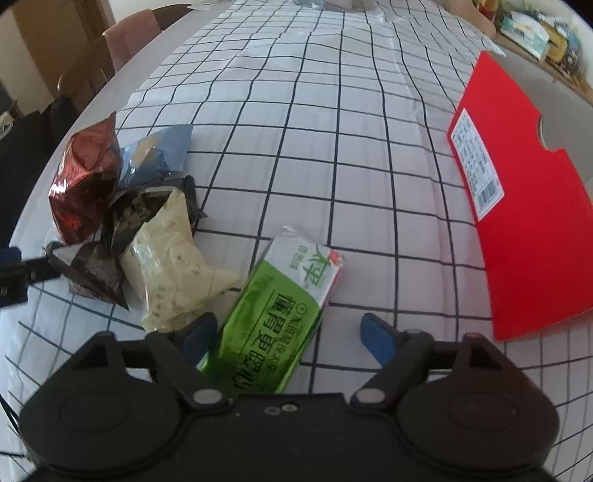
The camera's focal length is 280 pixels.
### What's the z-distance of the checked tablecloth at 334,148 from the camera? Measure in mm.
Around 223 mm.

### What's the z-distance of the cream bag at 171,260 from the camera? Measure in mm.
Around 137 mm.

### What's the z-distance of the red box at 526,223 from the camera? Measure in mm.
Around 127 mm.

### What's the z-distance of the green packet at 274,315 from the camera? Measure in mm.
Around 144 mm.

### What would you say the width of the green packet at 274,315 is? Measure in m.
Around 0.044 m across.

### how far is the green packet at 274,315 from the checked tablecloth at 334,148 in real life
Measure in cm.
~15.2 cm

